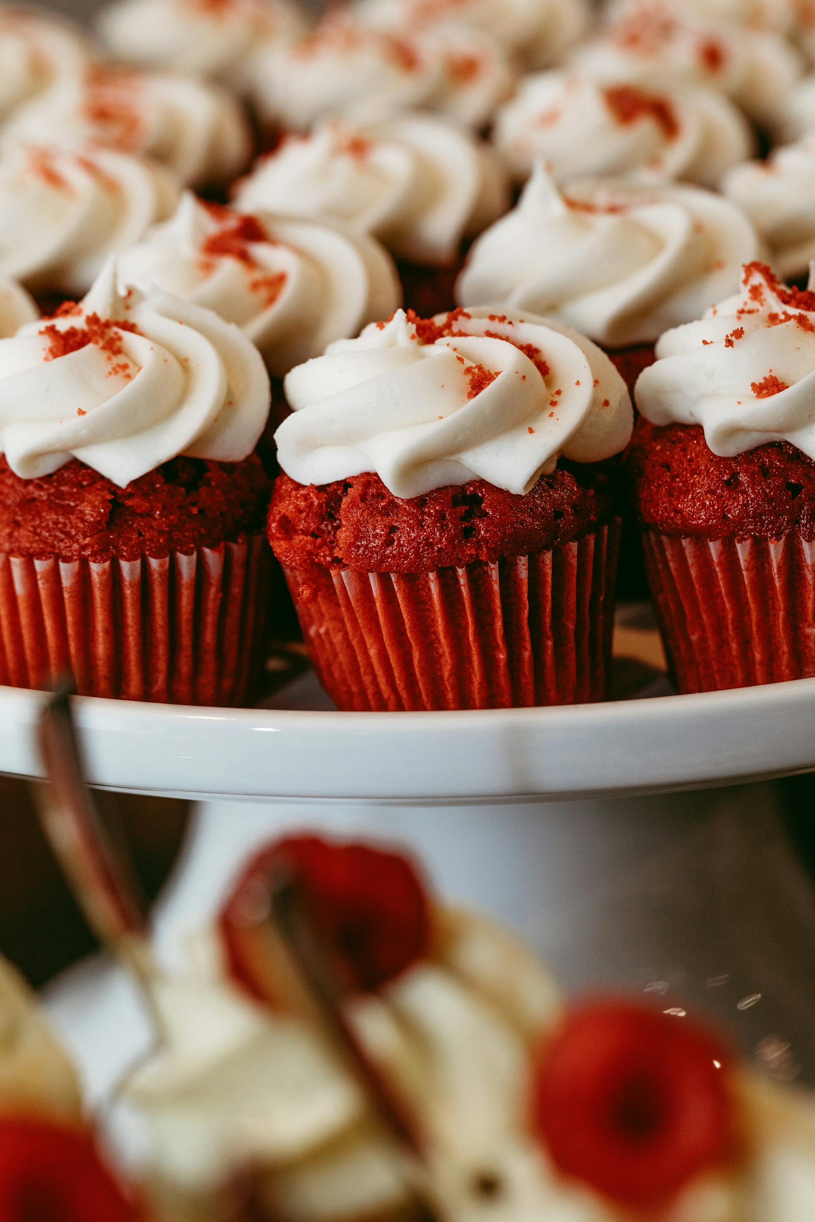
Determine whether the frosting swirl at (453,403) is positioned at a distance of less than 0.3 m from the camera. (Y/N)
Y
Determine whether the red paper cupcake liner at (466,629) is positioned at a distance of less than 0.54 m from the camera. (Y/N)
Y
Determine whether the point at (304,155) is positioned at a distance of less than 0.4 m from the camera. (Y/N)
Y
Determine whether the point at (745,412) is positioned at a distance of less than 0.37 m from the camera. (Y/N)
Y
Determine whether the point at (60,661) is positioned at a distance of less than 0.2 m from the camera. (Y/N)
N
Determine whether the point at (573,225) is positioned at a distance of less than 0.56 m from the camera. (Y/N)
Y
